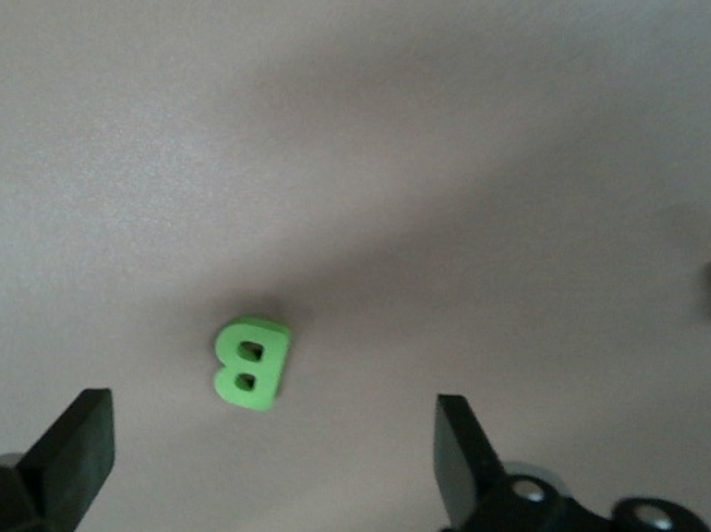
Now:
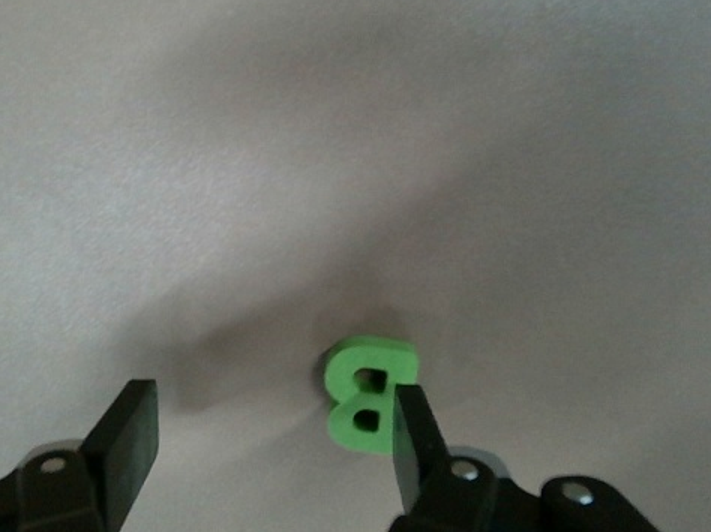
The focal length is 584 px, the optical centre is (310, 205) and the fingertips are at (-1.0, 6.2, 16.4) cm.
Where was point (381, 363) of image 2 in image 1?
[259, 339]
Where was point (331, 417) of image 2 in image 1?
[219, 377]
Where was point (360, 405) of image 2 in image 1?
[241, 369]
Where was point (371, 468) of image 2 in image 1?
[252, 420]
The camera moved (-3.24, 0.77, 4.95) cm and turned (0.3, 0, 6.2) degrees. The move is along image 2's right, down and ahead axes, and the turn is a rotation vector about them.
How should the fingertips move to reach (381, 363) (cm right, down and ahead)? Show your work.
In image 1: (259, 339)
Lens distortion: small
With the camera's turn undone = (259, 339) rotated by (-0.3, 0, -6.2) degrees = (274, 347)
Parallax in x = 274 − 381 = -107 px
Pixels from centre = 274 − 310 = -36 px
Depth = (focal length × move right − pixels from centre × move ahead) / parallax = (584 × (-3.24) − (-36) × 4.95) / (-107) = (-1892.16 − (-178.2)) / (-107) = -1713.96 / (-107) = 16.0 cm
Right of the camera = (x − centre x) × depth / focal length = (381 − 310) × 16.0 / 584 = 1.9 cm
Down from the camera = (y − centre y) × depth / focal length = (363 − 205) × 16.0 / 584 = 4.3 cm
Offset = (right, down, depth) − fingertips = (1.9, 4.3, 16.0) − (-1.0, 6.2, 16.4) = (2.9, -1.9, -0.4) cm
Between the fingers? no
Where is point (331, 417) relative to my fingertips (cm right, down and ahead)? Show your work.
In image 1: (219, 377)
Lens distortion: small
With the camera's turn undone = (219, 377) rotated by (-0.3, 0, -6.2) degrees = (238, 389)
Parallax in x = 238 − 331 = -93 px
Pixels from centre = 238 − 310 = -72 px
Depth = (focal length × move right − pixels from centre × move ahead) / parallax = (584 × (-3.24) − (-72) × 4.95) / (-93) = (-1892.16 − (-356.4)) / (-93) = -1535.76 / (-93) = 16.5 cm
Right of the camera = (x − centre x) × depth / focal length = (331 − 310) × 16.5 / 584 = 0.6 cm
Down from the camera = (y − centre y) × depth / focal length = (417 − 205) × 16.5 / 584 = 6.0 cm
Offset = (right, down, depth) − fingertips = (0.6, 6.0, 16.5) − (-1.0, 6.2, 16.4) = (1.6, -0.2, 0.1) cm
Between the fingers? yes
